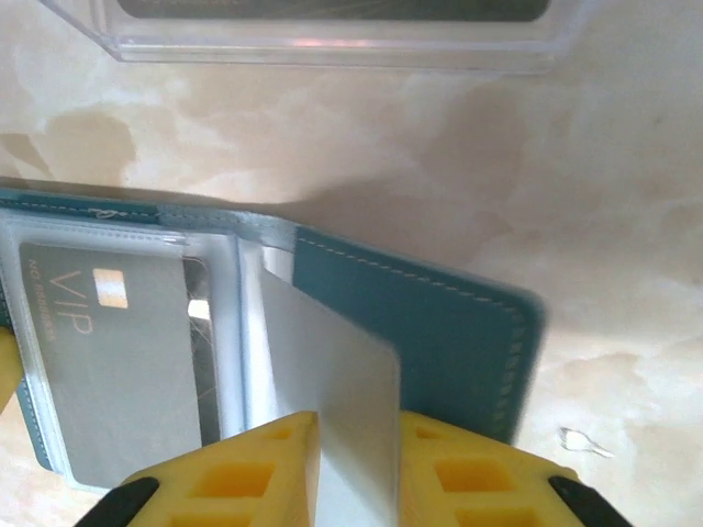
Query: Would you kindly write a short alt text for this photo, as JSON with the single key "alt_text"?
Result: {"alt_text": "Yellow gripper fingers at an open teal card holder with a grey VIP card, on a beige marbled surface"}
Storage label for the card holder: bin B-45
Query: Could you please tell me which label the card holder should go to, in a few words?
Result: Bin B-45
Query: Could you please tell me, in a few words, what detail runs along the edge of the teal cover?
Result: A line of pale stitching
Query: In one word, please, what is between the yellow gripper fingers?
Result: Sleeve
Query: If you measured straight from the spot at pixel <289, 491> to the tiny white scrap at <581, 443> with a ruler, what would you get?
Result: 99 mm or so.
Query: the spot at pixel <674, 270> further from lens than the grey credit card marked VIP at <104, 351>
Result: No.
